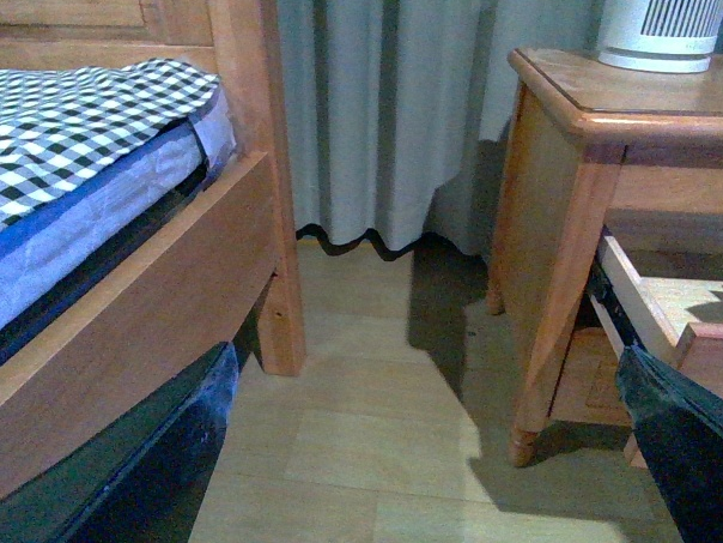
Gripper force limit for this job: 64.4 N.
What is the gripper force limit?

The gripper force limit is 64.4 N.

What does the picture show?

It shows part of a bedroom, with a bed on the left, a cabinet with an open drawer on the right and a curtain behind them.

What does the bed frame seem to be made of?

Brown wood.

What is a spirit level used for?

A spirit level is used to check whether a surface is level or upright.

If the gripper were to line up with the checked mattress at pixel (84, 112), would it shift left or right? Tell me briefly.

That's left.

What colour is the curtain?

The curtain is a greyish blue.

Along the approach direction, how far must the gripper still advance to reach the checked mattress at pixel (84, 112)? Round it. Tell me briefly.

0.30 m forward.

